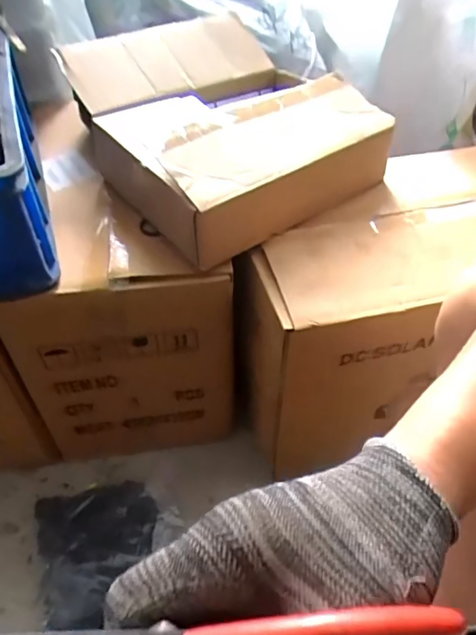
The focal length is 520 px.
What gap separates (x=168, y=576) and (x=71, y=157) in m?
0.634

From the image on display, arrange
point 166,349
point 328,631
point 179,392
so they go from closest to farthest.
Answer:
point 328,631
point 166,349
point 179,392

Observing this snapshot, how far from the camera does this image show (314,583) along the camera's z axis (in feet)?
0.612

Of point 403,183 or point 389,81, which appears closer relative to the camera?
point 403,183

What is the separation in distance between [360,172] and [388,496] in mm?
487

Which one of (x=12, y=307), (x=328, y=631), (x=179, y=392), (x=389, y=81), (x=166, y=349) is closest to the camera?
(x=328, y=631)

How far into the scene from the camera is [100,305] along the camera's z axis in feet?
1.857

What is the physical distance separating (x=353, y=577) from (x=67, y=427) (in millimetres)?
609

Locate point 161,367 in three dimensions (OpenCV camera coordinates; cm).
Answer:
(-9.6, 6.3, 66.2)

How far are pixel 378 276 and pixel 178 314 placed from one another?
0.737 ft

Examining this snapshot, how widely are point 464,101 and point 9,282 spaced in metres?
0.842

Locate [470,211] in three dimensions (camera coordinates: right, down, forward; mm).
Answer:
(280, -128, 624)

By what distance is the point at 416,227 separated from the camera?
61.3 cm

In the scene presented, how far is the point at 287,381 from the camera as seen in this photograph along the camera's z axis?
1.944 ft

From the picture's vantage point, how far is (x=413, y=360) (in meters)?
0.614

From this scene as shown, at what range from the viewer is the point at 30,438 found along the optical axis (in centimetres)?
73.2

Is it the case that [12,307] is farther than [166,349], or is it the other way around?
[166,349]

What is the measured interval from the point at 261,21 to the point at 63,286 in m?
0.551

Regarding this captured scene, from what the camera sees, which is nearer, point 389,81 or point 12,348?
point 12,348

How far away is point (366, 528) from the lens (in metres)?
0.199

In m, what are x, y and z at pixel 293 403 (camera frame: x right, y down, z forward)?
(0.066, 0.102, 0.624)

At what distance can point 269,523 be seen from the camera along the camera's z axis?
200 millimetres

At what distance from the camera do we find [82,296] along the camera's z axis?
0.555 m
